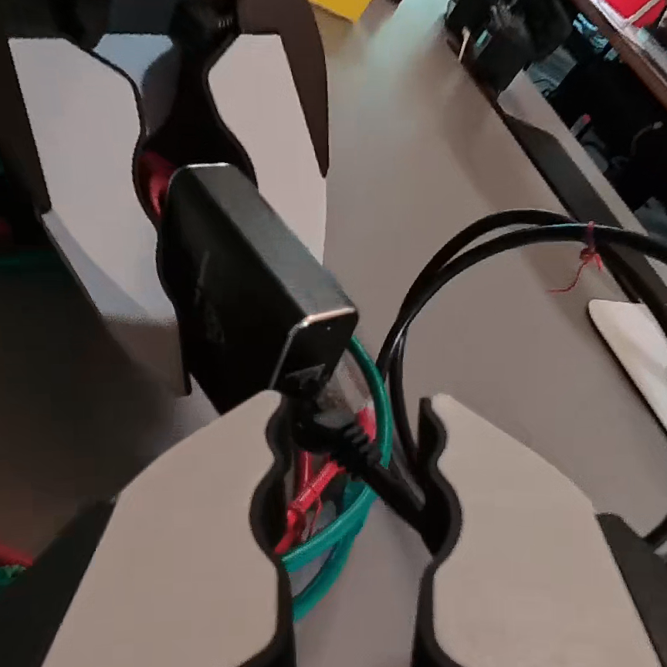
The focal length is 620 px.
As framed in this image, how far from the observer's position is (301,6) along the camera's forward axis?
0.656 feet

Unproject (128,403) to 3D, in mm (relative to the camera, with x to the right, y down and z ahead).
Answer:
(-72, 26, 219)

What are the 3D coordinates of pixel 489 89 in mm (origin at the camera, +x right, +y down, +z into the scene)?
(171, -257, 729)

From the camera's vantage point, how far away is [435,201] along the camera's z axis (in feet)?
1.536

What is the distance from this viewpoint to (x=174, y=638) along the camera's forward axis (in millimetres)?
69

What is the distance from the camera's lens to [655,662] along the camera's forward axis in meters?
0.065

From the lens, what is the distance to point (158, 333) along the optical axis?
170 mm

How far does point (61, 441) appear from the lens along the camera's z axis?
0.196 meters

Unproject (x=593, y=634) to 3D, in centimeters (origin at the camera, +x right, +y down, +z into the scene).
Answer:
(3.1, 3.7, 6.9)

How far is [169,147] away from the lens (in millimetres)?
212

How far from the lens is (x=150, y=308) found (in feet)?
0.551

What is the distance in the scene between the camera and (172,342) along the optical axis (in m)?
0.170
